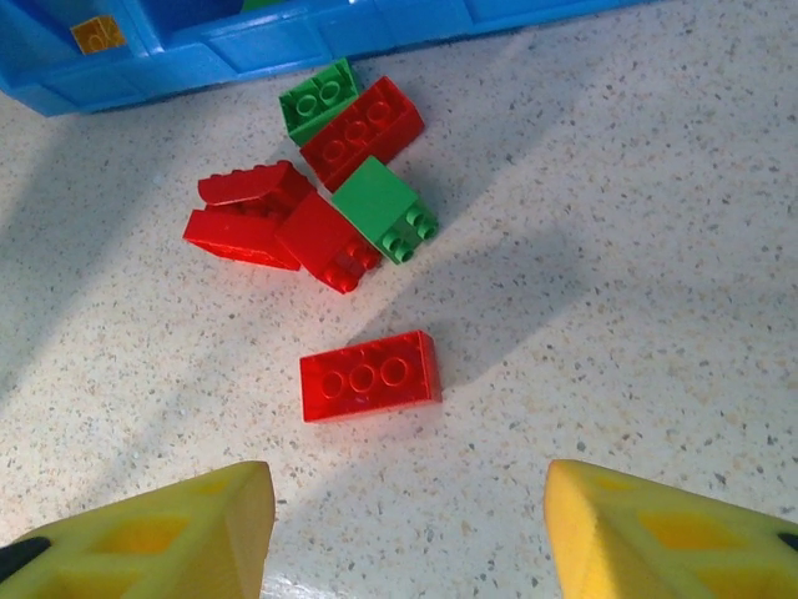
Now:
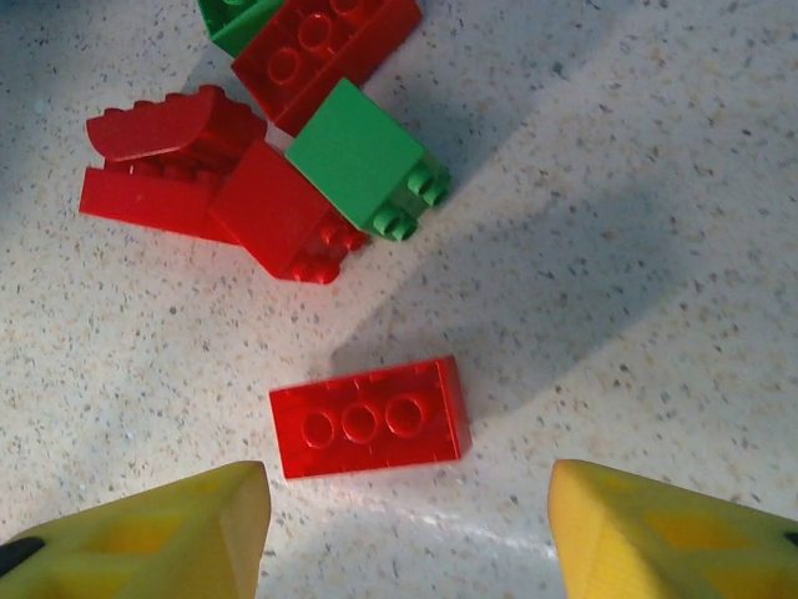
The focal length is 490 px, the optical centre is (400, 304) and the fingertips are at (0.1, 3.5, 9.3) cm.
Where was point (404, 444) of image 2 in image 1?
[392, 391]
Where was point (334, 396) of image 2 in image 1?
[346, 360]
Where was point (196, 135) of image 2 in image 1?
[271, 189]
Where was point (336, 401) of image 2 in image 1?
[346, 363]
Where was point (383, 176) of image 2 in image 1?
[390, 212]
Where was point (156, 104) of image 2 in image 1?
[246, 171]
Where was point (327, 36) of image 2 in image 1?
[362, 134]
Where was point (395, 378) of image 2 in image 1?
[390, 345]
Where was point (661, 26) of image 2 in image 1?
[571, 135]
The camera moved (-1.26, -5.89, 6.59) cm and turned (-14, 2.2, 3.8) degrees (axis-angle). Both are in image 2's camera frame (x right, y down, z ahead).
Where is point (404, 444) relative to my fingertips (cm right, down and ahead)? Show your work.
Match in image 1: (392, 391)
Lens distortion: small
With the camera's turn undone = (392, 391) rotated by (14, -2.2, -3.8) degrees = (375, 271)
Disparity in y = 271 - 444 = -173 px
Pixels from centre = 271 - 304 = -33 px
Depth = (focal length * move down - pixels from centre * move ahead) / disparity = (490 * (-5.89) - (-33) * 6.59) / (-173) = (-2886.1 - (-217.47)) / (-173) = -2668.63 / (-173) = 15.4 cm
Right of the camera = (x - centre x) * depth / focal length = (404 - 400) * 15.4 / 490 = 0.1 cm
Down from the camera = (y - centre y) * depth / focal length = (444 - 304) * 15.4 / 490 = 4.4 cm
From the fingertips = (right, down, depth) - fingertips = (0.1, 4.4, 15.4) - (0.1, 3.5, 9.3) = (0.0, 0.9, 6.1) cm
If I closed now, would that point be between the fingertips? no
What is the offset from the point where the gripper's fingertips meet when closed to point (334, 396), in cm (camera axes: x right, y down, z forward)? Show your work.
Match in image 1: (346, 360)
Lens distortion: small
With the camera's turn undone = (346, 360) rotated by (14, -2.2, -3.8) degrees = (327, 244)
Disparity in y = 244 - 396 = -152 px
Pixels from centre = 244 - 304 = -60 px
Depth = (focal length * move down - pixels from centre * move ahead) / disparity = (490 * (-5.89) - (-60) * 6.59) / (-152) = (-2886.1 - (-395.4)) / (-152) = -2490.7 / (-152) = 16.4 cm
Right of the camera = (x - centre x) * depth / focal length = (334 - 400) * 16.4 / 490 = -2.2 cm
Down from the camera = (y - centre y) * depth / focal length = (396 - 304) * 16.4 / 490 = 3.1 cm
From the fingertips = (right, down, depth) - fingertips = (-2.2, 3.1, 16.4) - (0.1, 3.5, 9.3) = (-2.3, -0.4, 7.1) cm
If I closed now, would that point be between the fingertips? no
